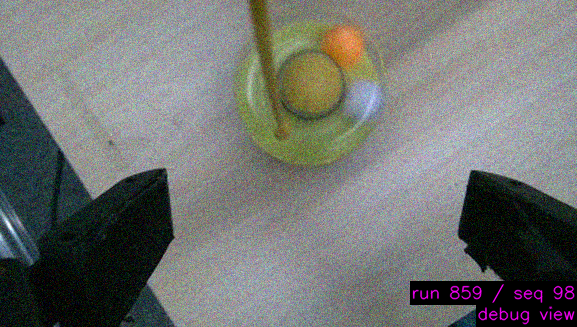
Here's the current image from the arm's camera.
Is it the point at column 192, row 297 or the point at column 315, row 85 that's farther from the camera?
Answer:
The point at column 192, row 297
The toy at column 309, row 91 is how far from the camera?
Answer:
15.4 cm
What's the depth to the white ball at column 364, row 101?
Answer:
16.3 cm
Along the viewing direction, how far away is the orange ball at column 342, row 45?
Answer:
15.3 cm
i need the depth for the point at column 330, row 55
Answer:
15.8 cm
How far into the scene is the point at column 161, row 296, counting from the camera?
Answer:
22.1 cm
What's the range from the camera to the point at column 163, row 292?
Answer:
22.1 cm
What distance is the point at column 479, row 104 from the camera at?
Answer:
21.5 cm
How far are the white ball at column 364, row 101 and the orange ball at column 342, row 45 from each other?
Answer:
3.2 cm
